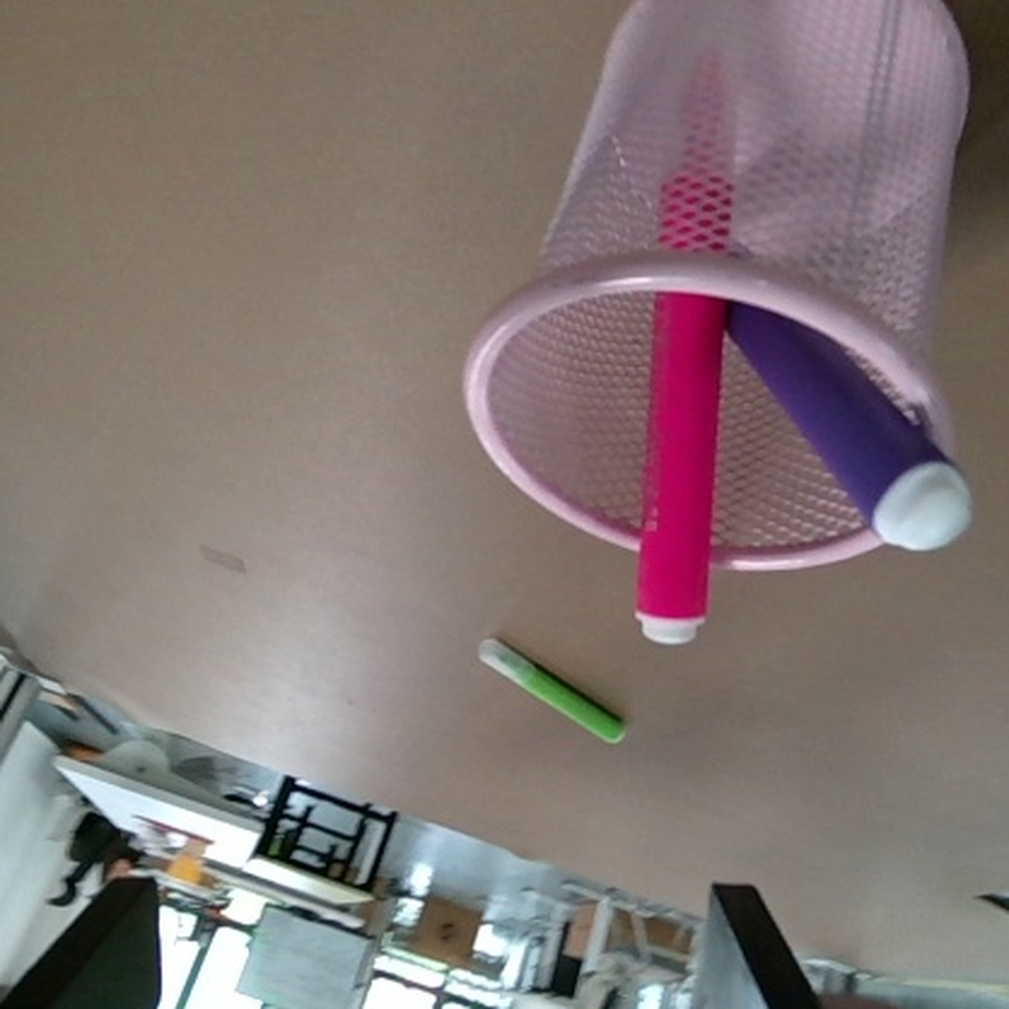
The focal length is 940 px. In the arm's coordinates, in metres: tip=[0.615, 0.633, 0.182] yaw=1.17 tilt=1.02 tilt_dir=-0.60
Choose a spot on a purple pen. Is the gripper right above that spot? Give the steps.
Purple pen: pixel (838, 416)
Spot straight below the gripper: (587, 460)
Gap right in the picture: about 0.040 m
Gap up in the picture: about 0.054 m
Picture right, in the arm's axes = (cos(yaw), sin(yaw)) = (cos(1.17), sin(1.17)) = (0.390, 0.921)
Picture up, in the arm's axes = (-sin(yaw), cos(yaw)) = (-0.921, 0.390)
Move = gap right * picture right + gap up * picture up = 0.040 * (0.390, 0.921) + 0.054 * (-0.921, 0.390) = (-0.034, 0.058) m
Target = tip + move = (0.615, 0.633) + (-0.034, 0.058) = (0.581, 0.691) m
Distance to move = sqrt((-0.034)^2 + 0.058^2) = 0.067 m
Lined up (within 0.02 m)? 0.067 >= 0.02, so no
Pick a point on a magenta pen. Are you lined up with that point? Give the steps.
Magenta pen: pixel (684, 392)
Spot straight below the gripper: (587, 460)
Gap right in the picture: about 0.016 m
Gap up in the picture: about 0.041 m
Picture right, in the arm's axes = (cos(yaw), sin(yaw)) = (cos(1.17), sin(1.17)) = (0.390, 0.921)
Picture up, in the arm's axes = (-sin(yaw), cos(yaw)) = (-0.921, 0.390)
Move = gap right * picture right + gap up * picture up = 0.016 * (0.390, 0.921) + 0.041 * (-0.921, 0.390) = (-0.032, 0.031) m
Target = tip + move = (0.615, 0.633) + (-0.032, 0.031) = (0.583, 0.664) m
Distance to move = sqrt((-0.032)^2 + 0.031^2) = 0.045 m
Lined up (within 0.02 m)? 0.045 >= 0.02, so no
